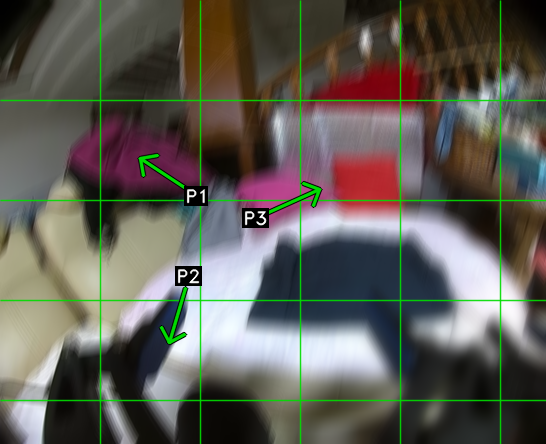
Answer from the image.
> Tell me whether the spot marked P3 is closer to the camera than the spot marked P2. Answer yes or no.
no
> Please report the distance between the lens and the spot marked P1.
64.2 cm
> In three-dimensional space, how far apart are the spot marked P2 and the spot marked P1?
76.9 cm
